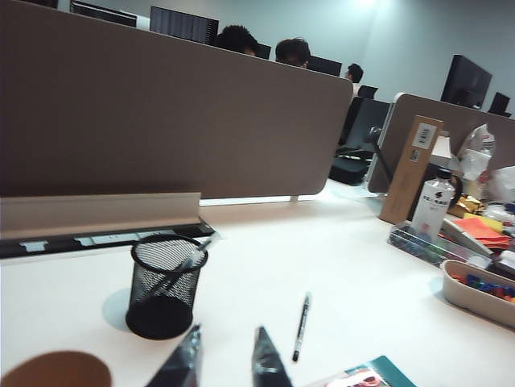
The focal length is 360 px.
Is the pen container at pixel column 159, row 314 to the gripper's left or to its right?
left
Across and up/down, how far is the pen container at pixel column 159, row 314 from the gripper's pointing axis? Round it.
left by 12 cm / down by 25 cm
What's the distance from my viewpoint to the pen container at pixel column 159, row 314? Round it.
about 43 cm
